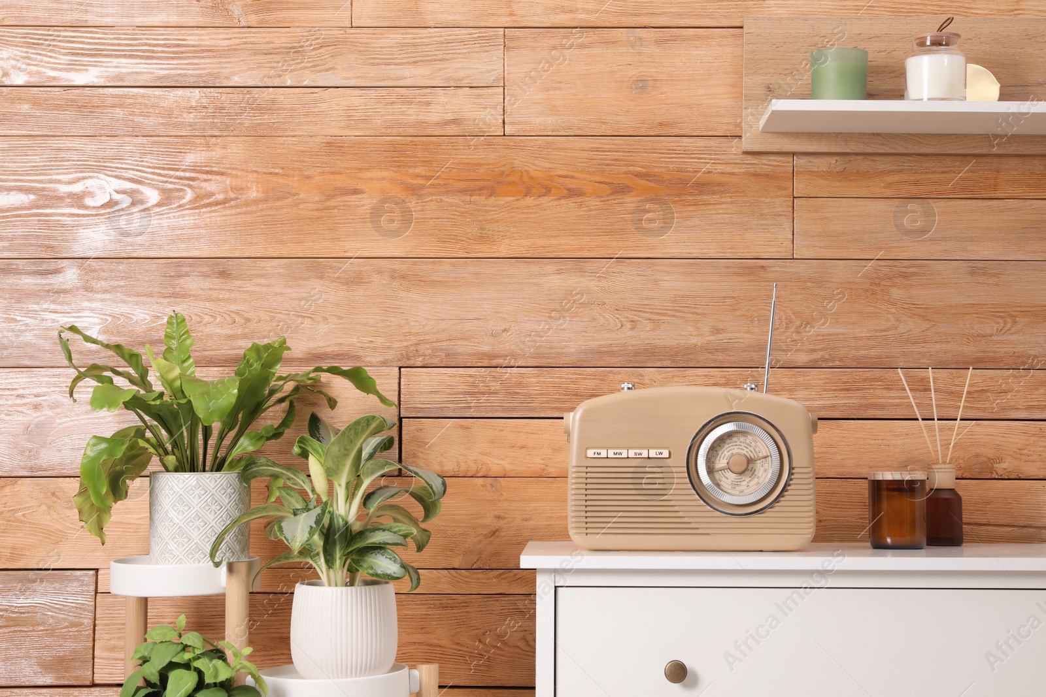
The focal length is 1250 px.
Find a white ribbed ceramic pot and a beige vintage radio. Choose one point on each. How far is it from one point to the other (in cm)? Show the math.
White ribbed ceramic pot: pixel (343, 630), depth: about 136.1 cm
Beige vintage radio: pixel (691, 470), depth: about 139.5 cm
Offset in the image plane: about 41.9 cm
Depth offset = 139.5 - 136.1 = 3.4 cm
Distance = sqrt(offset in the image plane^2 + depth offset^2) = sqrt(41.9^2 + 3.4^2) = 42.0 cm
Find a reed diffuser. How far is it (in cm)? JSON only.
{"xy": [941, 475], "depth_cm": 149.0}
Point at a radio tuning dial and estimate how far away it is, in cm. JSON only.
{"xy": [737, 465], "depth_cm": 139.3}
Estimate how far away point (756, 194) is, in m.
1.642
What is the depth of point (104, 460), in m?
1.433
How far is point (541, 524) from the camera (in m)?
1.615
